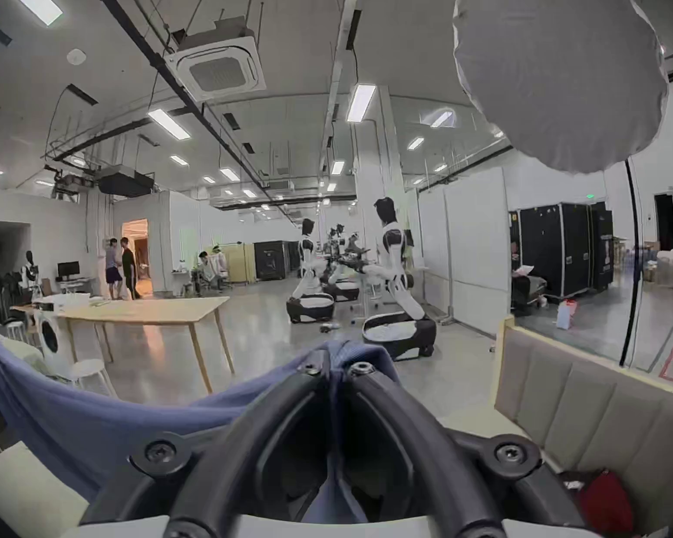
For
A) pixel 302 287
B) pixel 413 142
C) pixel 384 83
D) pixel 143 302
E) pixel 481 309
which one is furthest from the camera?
pixel 413 142

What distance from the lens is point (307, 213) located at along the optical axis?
8040mm

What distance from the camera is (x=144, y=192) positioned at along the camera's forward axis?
5546 millimetres

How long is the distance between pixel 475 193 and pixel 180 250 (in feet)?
23.752

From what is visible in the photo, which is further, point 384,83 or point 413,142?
point 413,142

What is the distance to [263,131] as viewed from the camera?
6887mm

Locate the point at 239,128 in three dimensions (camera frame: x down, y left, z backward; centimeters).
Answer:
(-434.5, 306.7, -648.3)

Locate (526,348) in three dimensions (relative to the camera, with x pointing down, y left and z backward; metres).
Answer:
(0.269, -0.612, -0.619)

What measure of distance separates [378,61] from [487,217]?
452.7 cm

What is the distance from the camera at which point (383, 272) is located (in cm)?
207.9

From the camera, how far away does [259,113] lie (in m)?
5.849

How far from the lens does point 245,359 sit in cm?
255.1

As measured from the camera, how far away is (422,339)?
6.999 ft

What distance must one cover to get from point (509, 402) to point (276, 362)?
7.309ft

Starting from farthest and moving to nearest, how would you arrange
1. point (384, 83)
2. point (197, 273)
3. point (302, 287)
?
point (197, 273) > point (384, 83) > point (302, 287)

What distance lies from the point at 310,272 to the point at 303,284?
22.1 centimetres

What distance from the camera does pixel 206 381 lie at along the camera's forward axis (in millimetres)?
1553

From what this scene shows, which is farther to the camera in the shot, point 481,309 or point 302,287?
point 302,287

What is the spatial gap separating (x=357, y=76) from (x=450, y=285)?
5032 millimetres

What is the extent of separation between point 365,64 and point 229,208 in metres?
5.791

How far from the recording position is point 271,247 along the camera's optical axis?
24.866 feet

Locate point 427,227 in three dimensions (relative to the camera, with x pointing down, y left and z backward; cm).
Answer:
(-60.1, -135.7, -348.9)

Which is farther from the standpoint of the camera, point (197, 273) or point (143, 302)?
point (197, 273)
